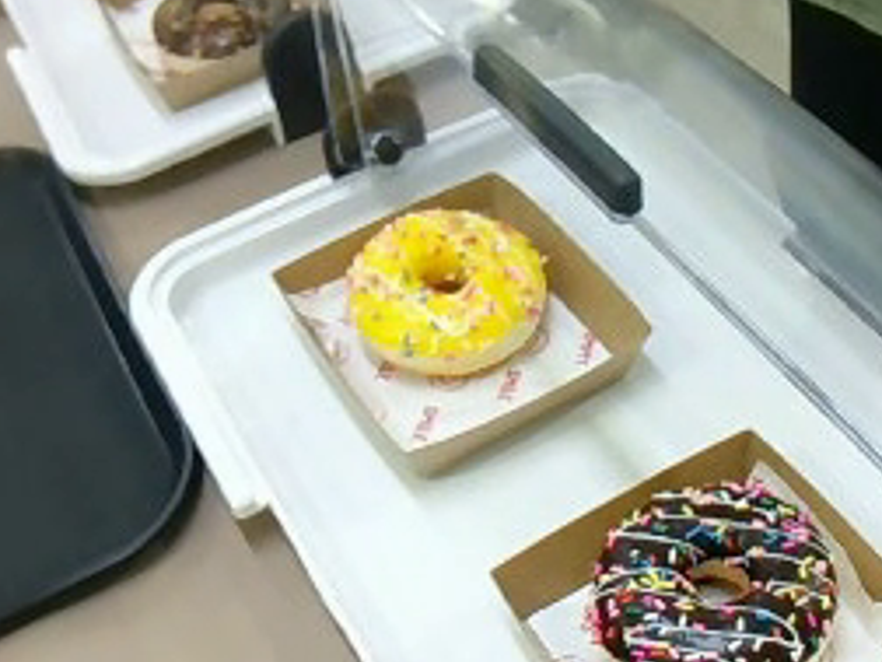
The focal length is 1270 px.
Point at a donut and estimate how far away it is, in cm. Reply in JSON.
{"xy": [729, 537], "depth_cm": 47.4}
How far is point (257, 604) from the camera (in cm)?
52.6
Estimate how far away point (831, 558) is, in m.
0.472
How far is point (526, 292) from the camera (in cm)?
58.7
